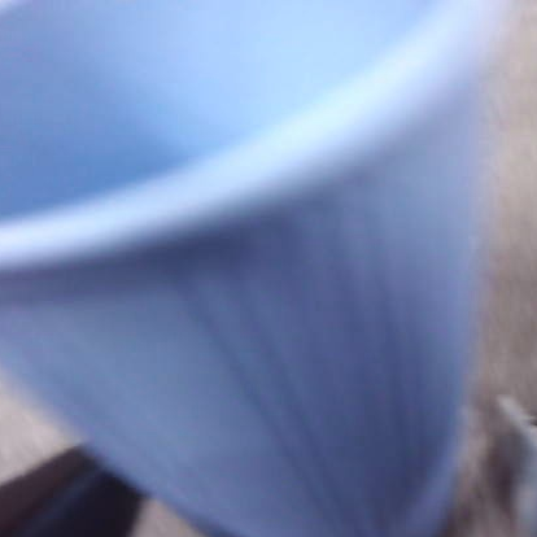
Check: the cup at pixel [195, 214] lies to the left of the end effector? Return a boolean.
True
